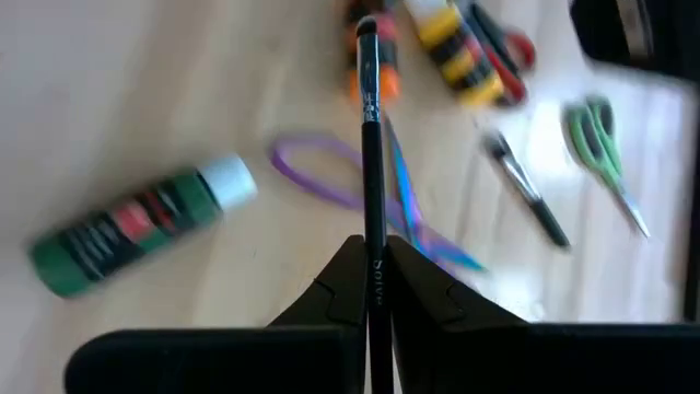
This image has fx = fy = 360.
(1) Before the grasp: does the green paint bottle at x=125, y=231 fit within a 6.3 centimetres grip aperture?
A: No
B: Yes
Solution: B: Yes
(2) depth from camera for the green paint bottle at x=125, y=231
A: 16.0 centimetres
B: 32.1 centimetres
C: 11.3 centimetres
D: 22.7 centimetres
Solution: A: 16.0 centimetres
